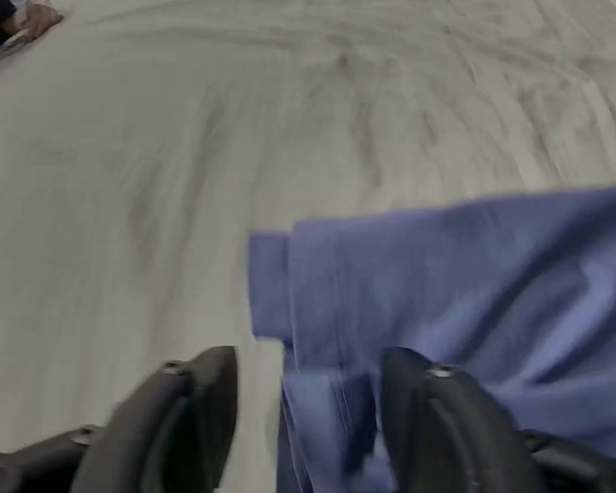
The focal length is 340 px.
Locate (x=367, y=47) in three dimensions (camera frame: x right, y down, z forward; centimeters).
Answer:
(4.9, -16.1, 24.2)

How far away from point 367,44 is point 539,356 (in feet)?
0.84

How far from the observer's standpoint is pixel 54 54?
1.070 feet

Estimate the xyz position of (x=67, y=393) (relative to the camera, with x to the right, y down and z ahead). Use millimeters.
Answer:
(-120, 78, 136)

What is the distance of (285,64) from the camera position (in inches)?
9.36

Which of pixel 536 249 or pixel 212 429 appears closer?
pixel 212 429

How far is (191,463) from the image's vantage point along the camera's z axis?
0.264 feet

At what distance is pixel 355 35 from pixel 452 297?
23.0cm

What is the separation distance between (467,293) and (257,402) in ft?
0.36

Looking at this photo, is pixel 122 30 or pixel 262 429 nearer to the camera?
pixel 262 429

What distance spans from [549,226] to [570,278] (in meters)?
0.03

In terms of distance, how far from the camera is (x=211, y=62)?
0.821 ft

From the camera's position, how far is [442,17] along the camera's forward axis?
0.869 ft

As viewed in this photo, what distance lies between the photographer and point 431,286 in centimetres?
15.6

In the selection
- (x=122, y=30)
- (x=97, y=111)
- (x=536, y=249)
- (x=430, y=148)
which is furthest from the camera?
(x=122, y=30)

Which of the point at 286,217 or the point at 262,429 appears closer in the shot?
the point at 262,429

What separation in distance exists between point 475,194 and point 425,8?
0.779 ft

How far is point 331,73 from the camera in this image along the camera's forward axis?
0.23 metres

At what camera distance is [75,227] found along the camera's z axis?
0.18 metres

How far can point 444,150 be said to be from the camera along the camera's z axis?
7.31 inches

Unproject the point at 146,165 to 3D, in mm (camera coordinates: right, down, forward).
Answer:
(-104, -50, 200)

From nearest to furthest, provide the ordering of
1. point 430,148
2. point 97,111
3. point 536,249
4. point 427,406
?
point 427,406
point 536,249
point 430,148
point 97,111

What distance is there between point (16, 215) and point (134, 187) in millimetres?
111
